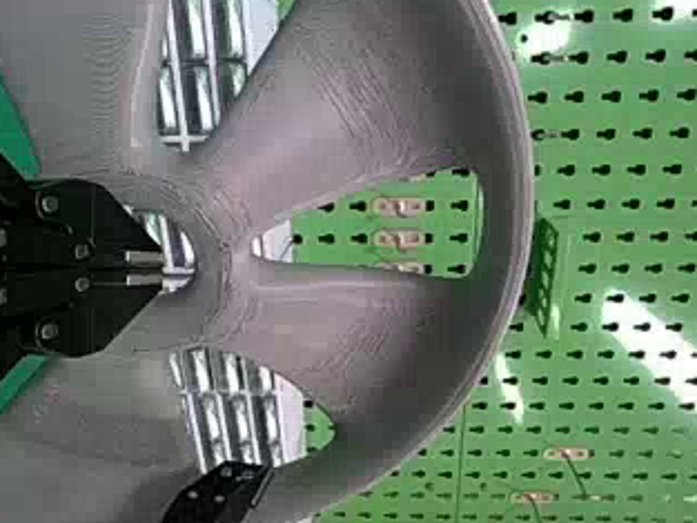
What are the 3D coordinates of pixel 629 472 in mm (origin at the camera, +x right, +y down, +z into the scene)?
(502, 378, 843)

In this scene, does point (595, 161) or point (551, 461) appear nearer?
point (595, 161)

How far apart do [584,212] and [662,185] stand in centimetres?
11.2

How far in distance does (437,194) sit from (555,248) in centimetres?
18.0

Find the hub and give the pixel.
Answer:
[214, 234]

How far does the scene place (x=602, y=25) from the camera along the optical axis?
2.034 ft

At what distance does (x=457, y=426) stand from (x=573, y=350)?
0.234m

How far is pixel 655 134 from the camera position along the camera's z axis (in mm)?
658

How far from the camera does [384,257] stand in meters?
0.740

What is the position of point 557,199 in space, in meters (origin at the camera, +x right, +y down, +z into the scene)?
(0.305, -0.091, 0.695)

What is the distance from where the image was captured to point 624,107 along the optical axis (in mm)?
650

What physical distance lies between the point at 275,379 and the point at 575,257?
47.8 centimetres

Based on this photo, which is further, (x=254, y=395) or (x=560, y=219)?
(x=560, y=219)

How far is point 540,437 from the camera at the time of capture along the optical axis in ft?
2.719

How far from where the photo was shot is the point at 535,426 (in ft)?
2.695

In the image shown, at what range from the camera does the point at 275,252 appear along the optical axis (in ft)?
2.072

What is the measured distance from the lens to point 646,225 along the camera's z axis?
700mm
